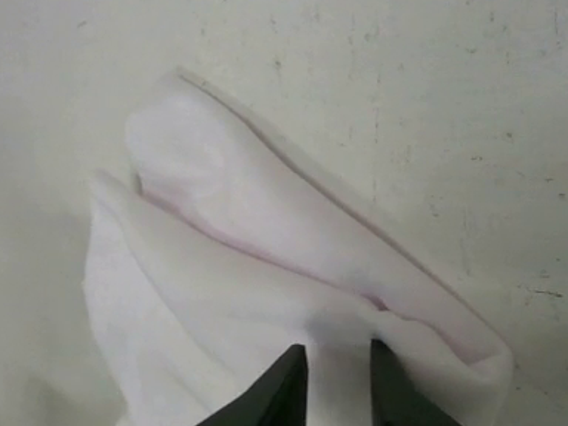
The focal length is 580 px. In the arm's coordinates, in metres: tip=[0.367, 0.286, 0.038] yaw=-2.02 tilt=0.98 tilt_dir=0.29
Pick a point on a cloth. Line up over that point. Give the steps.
Cloth: at (228, 265)
Spot straight below the gripper: (386, 337)
Error right in the picture ≈ -0.044 m
Error up in the picture ≈ 0.018 m
Picture right, in the arm's axes = (cos(yaw), sin(yaw)) = (cos(-2.02), sin(-2.02)) = (-0.434, -0.901)
Picture up, in the arm's axes = (-sin(yaw), cos(yaw)) = (0.901, -0.434)
Move = error right × picture right + error up × picture up = -0.044 × (-0.434, -0.901) + 0.018 × (0.901, -0.434) = (0.035, 0.032) m
Target = tip + move = (0.367, 0.286) + (0.035, 0.032) = (0.402, 0.318) m
Length of the move = √(0.035² + 0.032²) = 0.047 m
Lined up before moving (within 0.02 m)? 0.047 ≥ 0.02, so no
